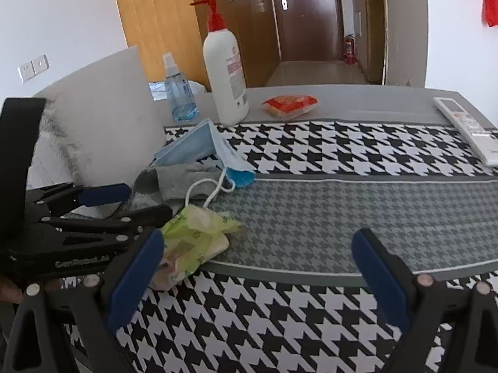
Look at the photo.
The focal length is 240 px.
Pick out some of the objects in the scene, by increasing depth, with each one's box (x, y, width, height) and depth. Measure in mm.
1. green plastic snack package: [151, 205, 92, 86]; 165 mm
2. gray cloth: [133, 162, 88, 41]; 228 mm
3. blue face mask: [153, 119, 103, 69]; 295 mm
4. red snack packet: [262, 95, 56, 25]; 348 mm
5. clear blue spray bottle: [163, 53, 36, 70]; 407 mm
6. red fire extinguisher: [345, 34, 12, 31]; 3114 mm

